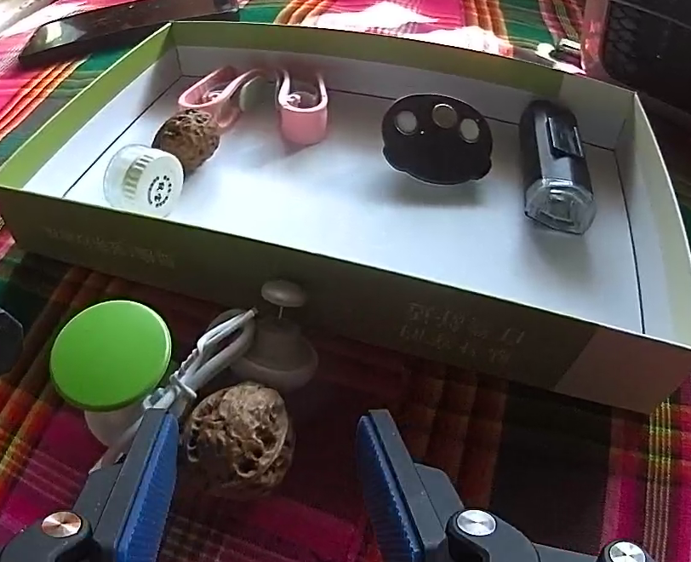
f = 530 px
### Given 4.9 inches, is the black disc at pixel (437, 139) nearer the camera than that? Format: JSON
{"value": false}

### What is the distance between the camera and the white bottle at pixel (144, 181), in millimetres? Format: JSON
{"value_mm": 174}

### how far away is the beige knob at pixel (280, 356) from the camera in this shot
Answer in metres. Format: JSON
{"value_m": 0.139}

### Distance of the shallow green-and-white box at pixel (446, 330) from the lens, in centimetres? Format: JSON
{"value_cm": 14.3}

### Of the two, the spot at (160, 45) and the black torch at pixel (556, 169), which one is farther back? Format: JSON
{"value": "spot at (160, 45)"}

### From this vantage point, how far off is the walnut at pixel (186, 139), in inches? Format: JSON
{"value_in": 7.6}

